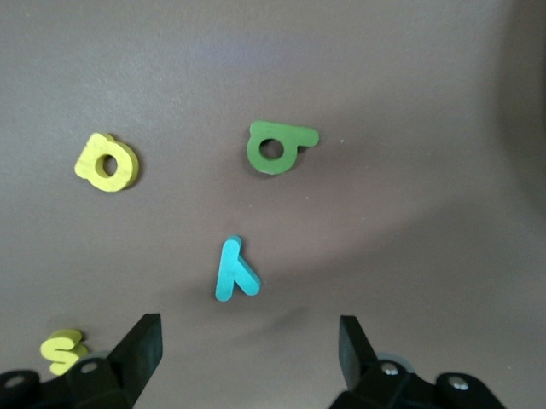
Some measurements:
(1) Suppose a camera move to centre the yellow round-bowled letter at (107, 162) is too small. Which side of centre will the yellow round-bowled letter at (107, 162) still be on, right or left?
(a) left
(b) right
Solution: (a) left
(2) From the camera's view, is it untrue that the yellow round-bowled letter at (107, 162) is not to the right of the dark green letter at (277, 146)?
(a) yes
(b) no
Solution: (b) no
